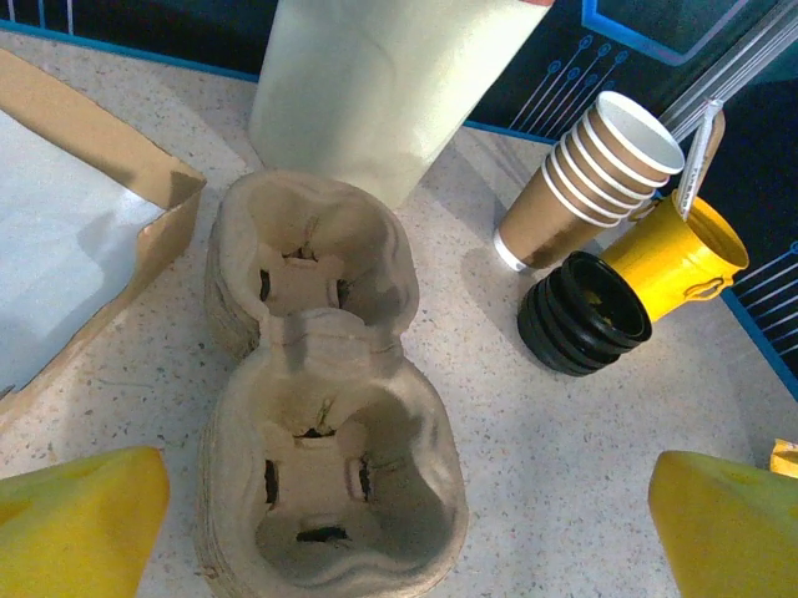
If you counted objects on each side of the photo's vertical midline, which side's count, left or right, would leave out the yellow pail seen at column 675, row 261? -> left
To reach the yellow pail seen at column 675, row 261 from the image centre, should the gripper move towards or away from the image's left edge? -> away from
